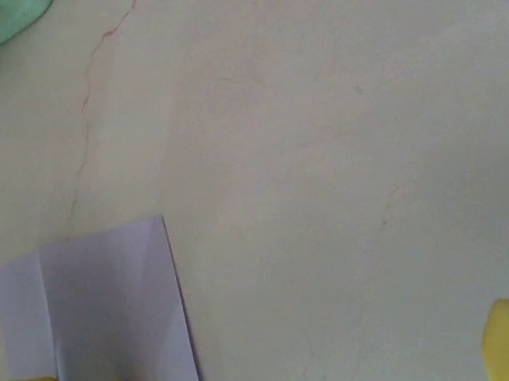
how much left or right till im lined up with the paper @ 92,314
left 0.081 meters
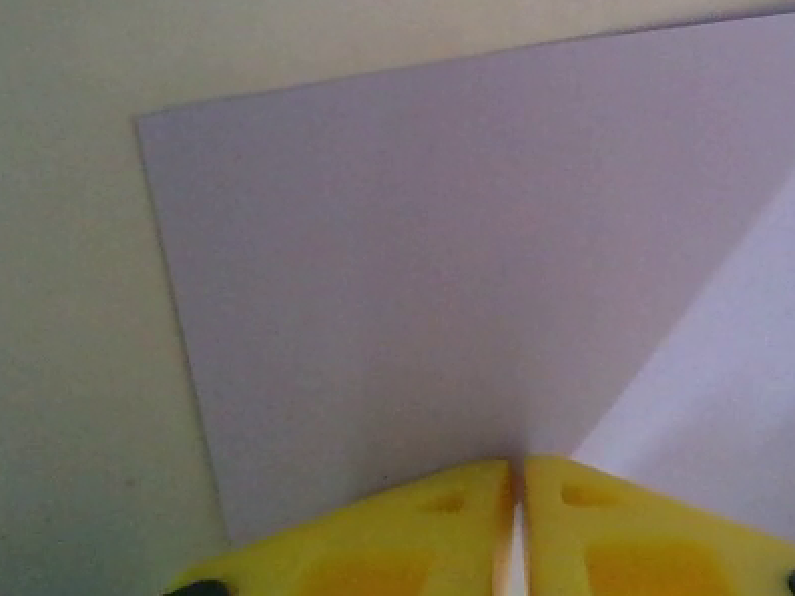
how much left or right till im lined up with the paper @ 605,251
right 0.011 meters
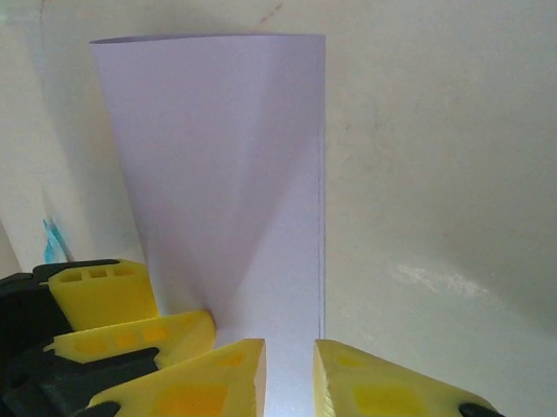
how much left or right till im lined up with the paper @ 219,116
left 0.024 meters
